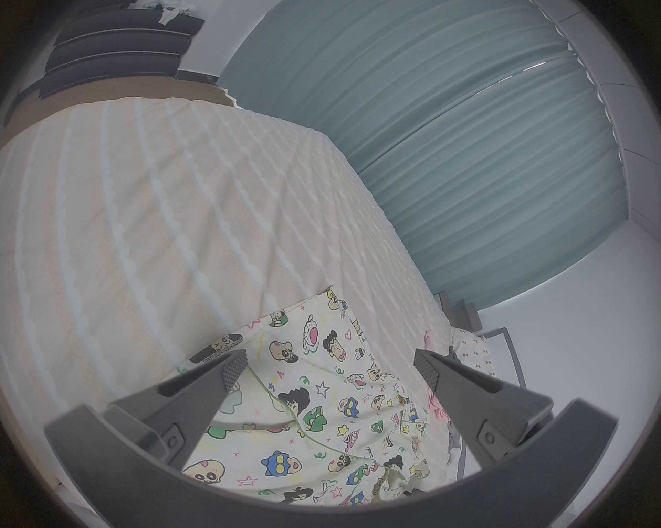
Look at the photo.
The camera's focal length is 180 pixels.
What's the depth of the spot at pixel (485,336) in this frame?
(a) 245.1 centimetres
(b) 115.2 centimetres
b
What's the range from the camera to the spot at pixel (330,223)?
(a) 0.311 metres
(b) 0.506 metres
b
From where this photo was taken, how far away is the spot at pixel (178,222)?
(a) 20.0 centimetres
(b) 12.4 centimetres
a
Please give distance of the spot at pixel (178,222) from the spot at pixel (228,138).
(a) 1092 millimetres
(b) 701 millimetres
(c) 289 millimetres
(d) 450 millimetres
c
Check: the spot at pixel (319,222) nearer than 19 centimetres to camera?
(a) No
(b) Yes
a
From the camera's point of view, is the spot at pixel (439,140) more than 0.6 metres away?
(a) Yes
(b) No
a
